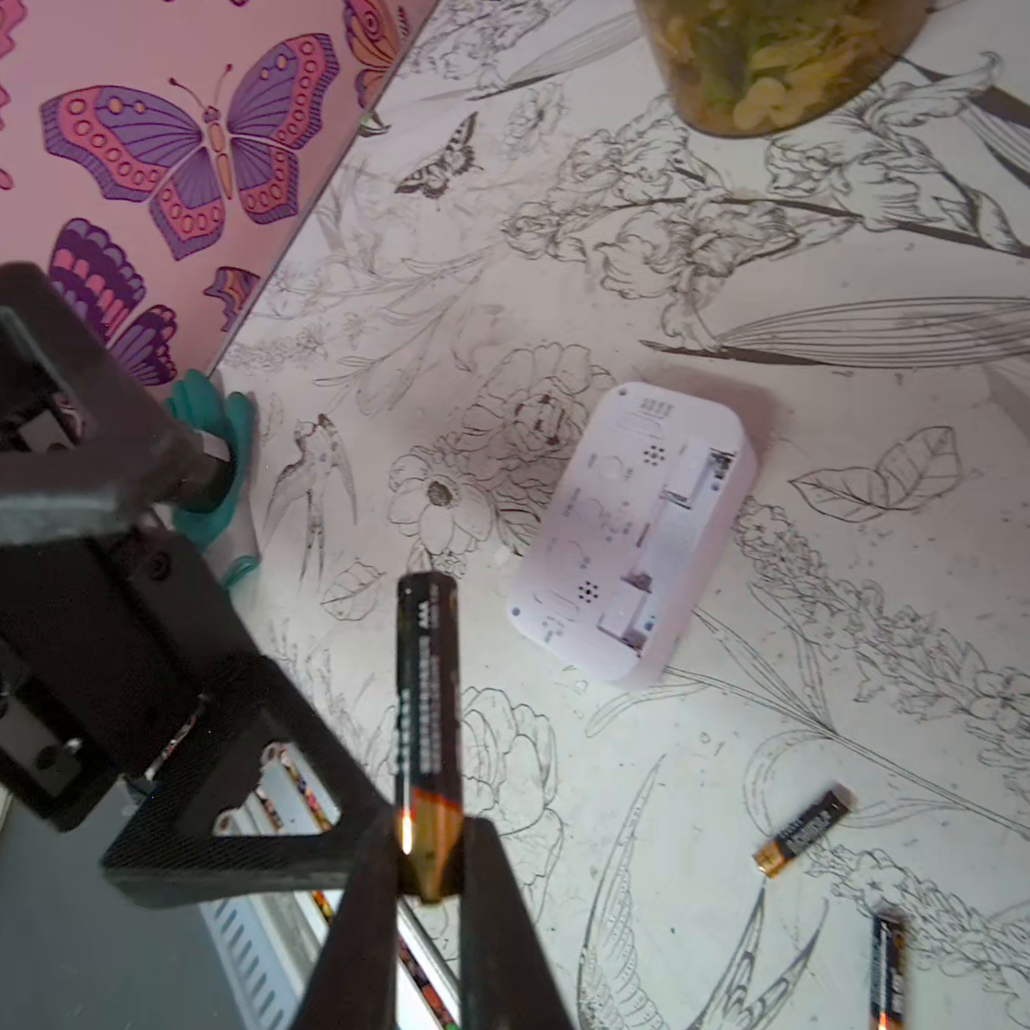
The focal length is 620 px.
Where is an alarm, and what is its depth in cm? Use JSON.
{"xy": [631, 529], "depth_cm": 29.9}
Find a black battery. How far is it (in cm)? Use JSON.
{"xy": [426, 710], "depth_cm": 9.2}
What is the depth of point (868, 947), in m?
0.245
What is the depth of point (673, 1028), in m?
0.272
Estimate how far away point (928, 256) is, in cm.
30.5
